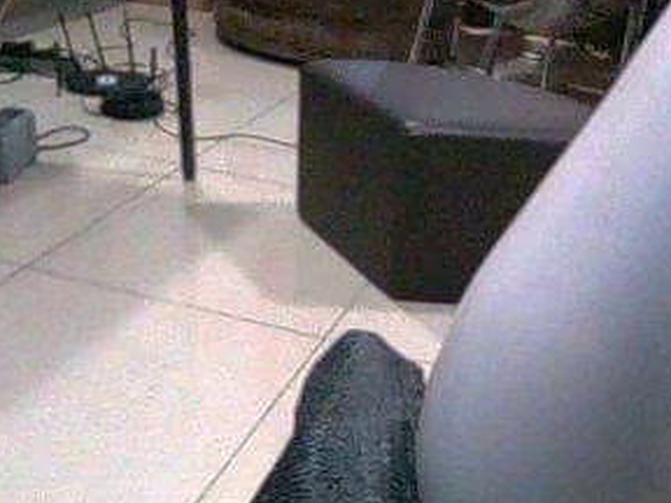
Relative to the camera, the point at 485,369 sits at a depth of 6.8 centimeters.
As far as I can tell, the point at 541,441 is 6.3 centimeters from the camera.
As far as I can tell, the point at 641,434 is 5.9 centimeters from the camera.
As far as I can tell, the point at 632,301 is 5.9 centimeters from the camera.
The distance from the camera to the point at 648,408 comes out to 5.9 centimeters.
The camera is separated from the point at 476,338 by 7.1 centimeters.
